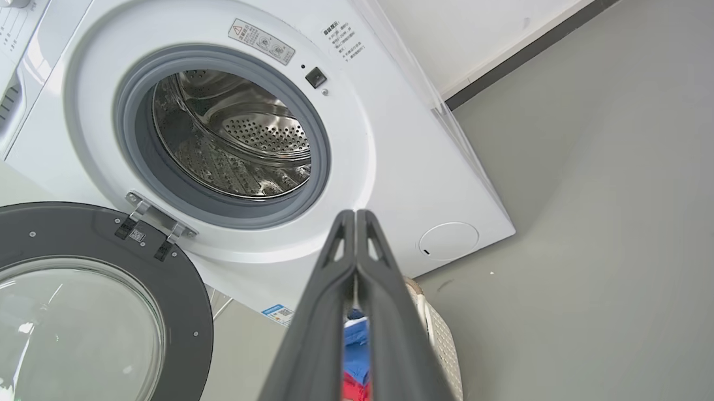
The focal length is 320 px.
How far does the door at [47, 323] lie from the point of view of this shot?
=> About 439 millimetres
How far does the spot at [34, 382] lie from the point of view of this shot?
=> About 415 millimetres
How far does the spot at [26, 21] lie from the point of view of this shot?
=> About 382 millimetres
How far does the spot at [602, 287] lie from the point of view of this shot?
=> About 496 millimetres
